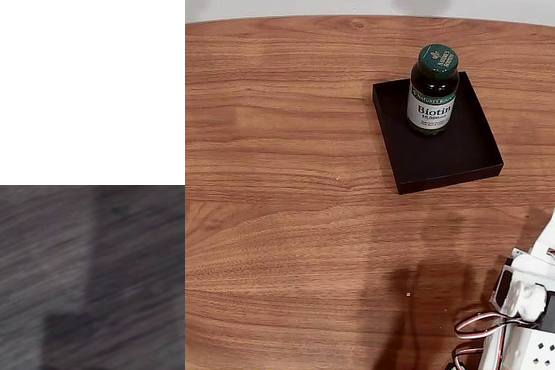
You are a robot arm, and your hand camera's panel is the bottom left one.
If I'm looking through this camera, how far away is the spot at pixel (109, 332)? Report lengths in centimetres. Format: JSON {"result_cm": 15.7}
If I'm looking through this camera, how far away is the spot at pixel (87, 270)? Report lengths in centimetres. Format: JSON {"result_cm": 16.5}
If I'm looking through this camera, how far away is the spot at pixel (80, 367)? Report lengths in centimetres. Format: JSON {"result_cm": 15.4}
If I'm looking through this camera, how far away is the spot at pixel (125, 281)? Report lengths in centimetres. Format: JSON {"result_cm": 16.1}
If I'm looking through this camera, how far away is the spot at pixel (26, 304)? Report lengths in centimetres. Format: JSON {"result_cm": 16.6}
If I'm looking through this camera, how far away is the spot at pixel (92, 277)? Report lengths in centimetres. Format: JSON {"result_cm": 16.4}
